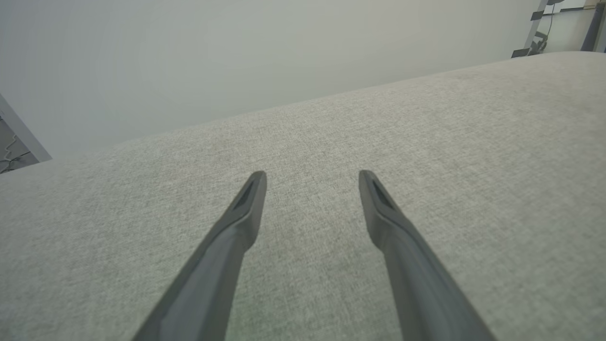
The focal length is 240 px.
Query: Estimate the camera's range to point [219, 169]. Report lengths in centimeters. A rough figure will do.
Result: Maybe 16 cm.
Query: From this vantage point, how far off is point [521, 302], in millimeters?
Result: About 81 mm.
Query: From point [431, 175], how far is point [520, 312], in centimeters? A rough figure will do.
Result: Around 7 cm.
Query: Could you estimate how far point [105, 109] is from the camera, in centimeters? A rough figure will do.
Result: It's 43 cm away.
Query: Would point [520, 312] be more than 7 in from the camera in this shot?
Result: Nope
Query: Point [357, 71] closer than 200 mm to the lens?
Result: Nope
